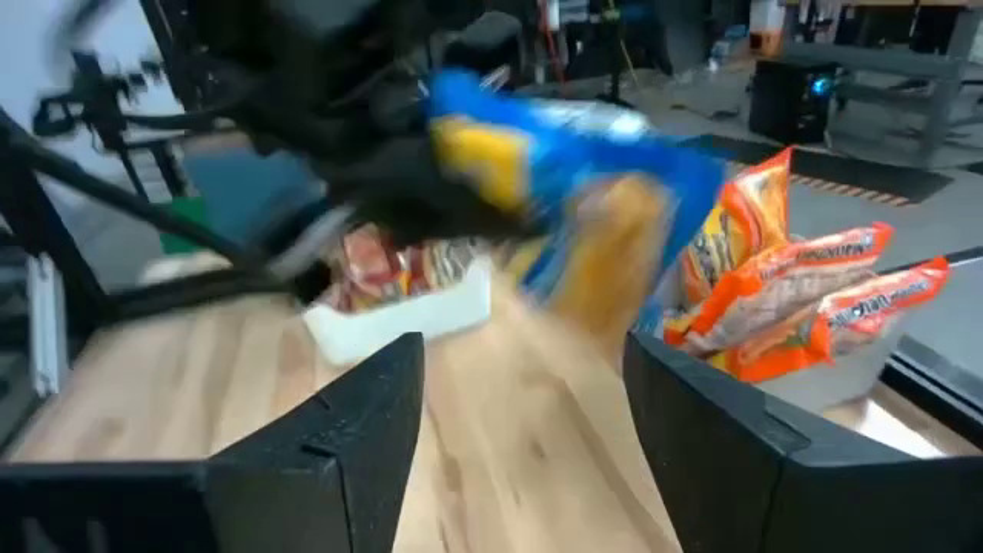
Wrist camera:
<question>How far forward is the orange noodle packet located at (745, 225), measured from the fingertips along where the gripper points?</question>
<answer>about 29.0 cm</answer>
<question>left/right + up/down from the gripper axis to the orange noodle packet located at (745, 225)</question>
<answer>19.4 cm to the right, 4.8 cm down</answer>
